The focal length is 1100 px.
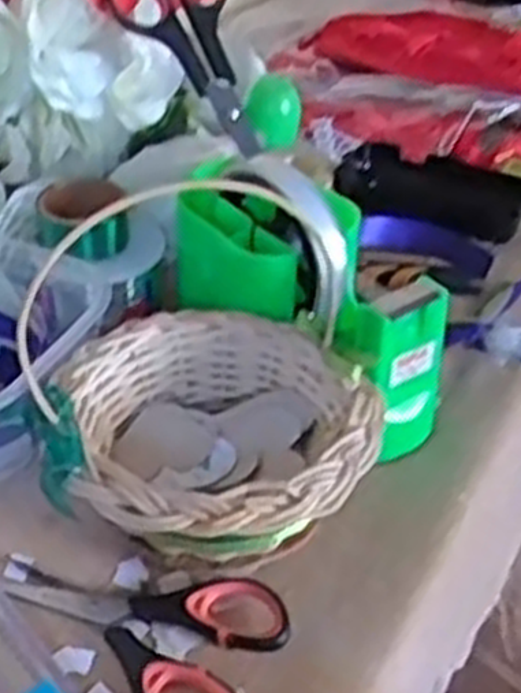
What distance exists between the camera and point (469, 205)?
0.638 metres

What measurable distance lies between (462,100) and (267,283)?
1.983ft

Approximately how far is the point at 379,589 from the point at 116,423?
5.16 inches

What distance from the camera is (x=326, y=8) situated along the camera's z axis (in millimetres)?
1171

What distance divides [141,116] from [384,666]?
0.353 metres

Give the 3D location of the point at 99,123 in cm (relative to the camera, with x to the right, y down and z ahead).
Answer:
(-9.0, -12.4, 60.3)

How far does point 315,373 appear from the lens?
1.545 feet

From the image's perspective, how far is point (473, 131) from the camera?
1.017 metres

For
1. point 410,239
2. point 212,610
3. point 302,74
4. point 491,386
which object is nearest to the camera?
point 212,610

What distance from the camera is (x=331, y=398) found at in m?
0.464

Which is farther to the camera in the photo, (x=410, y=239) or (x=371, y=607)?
(x=410, y=239)

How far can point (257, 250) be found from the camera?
0.505m

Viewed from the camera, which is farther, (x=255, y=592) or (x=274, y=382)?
(x=274, y=382)

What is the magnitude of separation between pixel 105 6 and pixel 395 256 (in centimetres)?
20.3

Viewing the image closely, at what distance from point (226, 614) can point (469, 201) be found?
0.317 metres

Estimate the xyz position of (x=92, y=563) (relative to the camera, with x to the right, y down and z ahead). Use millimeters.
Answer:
(-69, 88, 444)

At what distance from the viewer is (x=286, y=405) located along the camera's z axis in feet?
1.559

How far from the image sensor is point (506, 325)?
1.824 ft

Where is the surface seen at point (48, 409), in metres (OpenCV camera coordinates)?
(-0.081, 0.024, 0.413)

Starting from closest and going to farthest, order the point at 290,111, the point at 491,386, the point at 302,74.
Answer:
the point at 491,386
the point at 290,111
the point at 302,74

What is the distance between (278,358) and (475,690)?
1.350 feet

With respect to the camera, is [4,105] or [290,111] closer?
[4,105]

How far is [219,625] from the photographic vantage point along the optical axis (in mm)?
411
